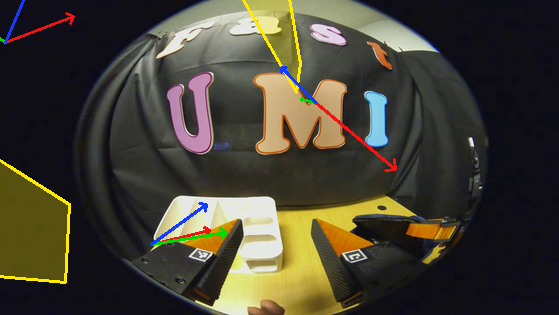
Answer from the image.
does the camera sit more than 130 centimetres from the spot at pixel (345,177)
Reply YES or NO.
NO
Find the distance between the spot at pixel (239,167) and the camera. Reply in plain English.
The camera depth at the spot at pixel (239,167) is 45.1 centimetres.
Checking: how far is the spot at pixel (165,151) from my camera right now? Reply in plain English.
The distance from the camera to the spot at pixel (165,151) is 40.8 centimetres.
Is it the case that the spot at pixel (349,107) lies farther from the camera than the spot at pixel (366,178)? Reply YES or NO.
NO
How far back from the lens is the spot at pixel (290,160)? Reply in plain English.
Measured from the camera, the spot at pixel (290,160) is 45.9 centimetres away.
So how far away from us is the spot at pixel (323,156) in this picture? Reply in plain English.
Measured from the camera, the spot at pixel (323,156) is 47.4 centimetres away.
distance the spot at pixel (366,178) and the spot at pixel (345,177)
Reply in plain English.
Measured point to point, the spot at pixel (366,178) and the spot at pixel (345,177) are 13.0 centimetres apart.
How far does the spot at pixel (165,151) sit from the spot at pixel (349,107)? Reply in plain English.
The estimated distance from the spot at pixel (165,151) to the spot at pixel (349,107) is 71.8 centimetres.
